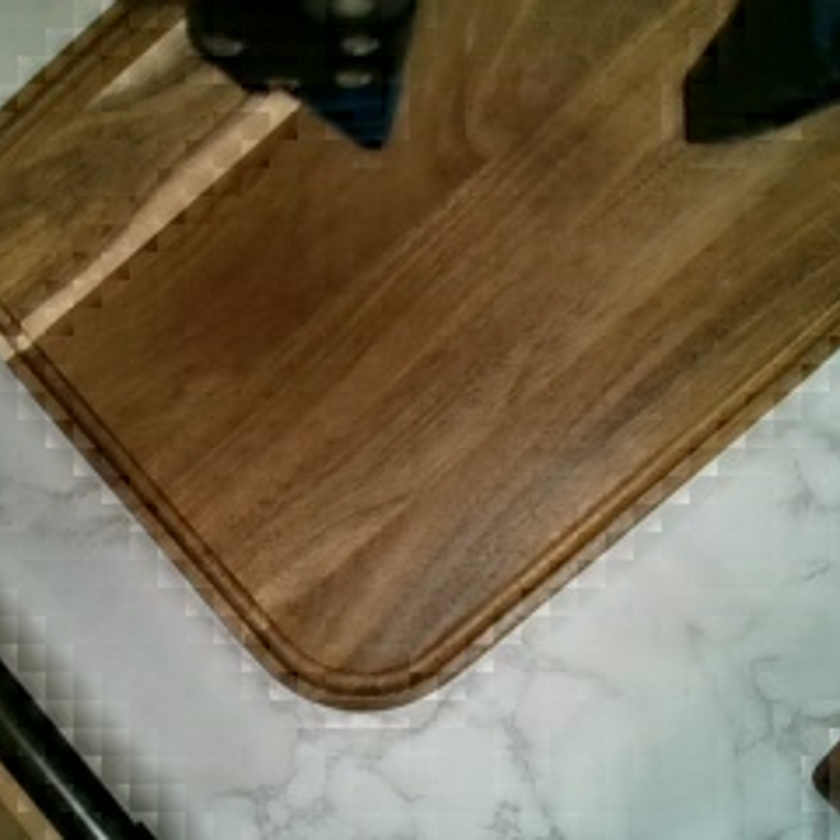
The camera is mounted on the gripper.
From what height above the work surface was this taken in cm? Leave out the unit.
46.1

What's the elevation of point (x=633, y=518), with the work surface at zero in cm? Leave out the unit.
1.5

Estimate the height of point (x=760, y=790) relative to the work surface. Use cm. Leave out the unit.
0.0

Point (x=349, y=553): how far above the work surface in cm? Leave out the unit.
1.6

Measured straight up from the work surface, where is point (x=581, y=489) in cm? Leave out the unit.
1.7

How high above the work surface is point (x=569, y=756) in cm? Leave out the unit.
0.0

